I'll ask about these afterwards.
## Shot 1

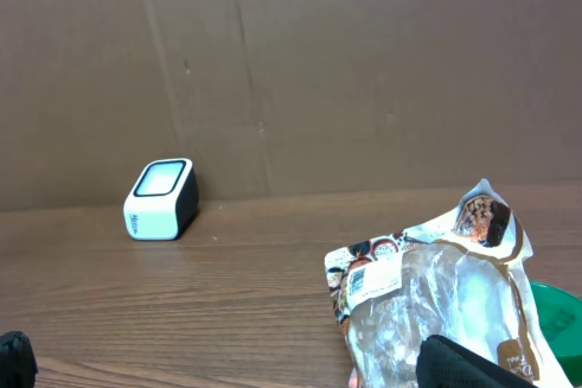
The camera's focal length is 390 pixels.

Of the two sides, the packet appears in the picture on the right.
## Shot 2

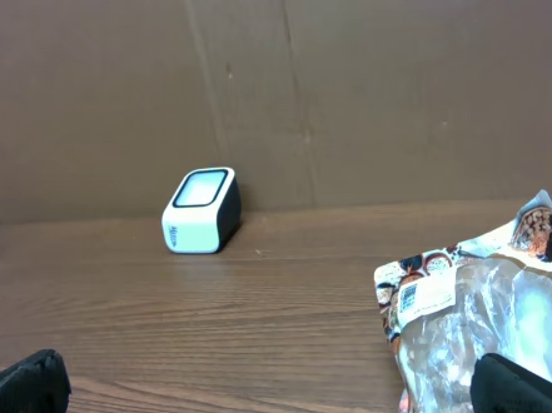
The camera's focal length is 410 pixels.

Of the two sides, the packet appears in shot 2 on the right.
